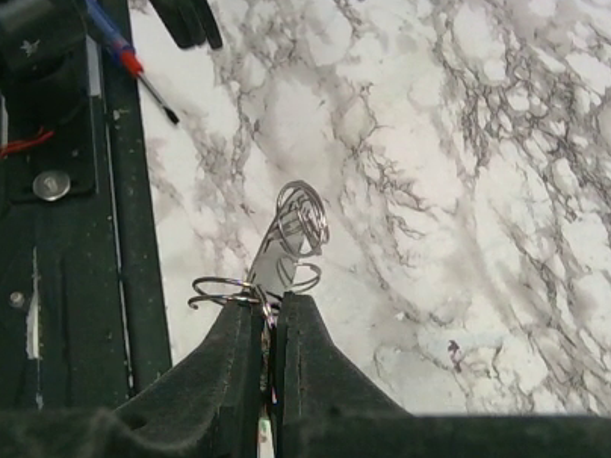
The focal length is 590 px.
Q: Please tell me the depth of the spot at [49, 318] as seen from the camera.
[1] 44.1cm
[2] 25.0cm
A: 1
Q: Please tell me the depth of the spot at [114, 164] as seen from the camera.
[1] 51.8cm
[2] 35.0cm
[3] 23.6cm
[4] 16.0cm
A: 1
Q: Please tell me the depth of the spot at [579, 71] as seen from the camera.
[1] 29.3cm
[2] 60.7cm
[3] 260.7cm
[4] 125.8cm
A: 2
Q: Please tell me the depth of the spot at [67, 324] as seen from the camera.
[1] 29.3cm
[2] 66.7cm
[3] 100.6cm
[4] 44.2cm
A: 4
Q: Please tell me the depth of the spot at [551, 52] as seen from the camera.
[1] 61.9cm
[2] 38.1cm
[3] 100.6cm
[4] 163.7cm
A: 1
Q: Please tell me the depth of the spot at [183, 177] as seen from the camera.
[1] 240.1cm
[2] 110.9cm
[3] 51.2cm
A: 3
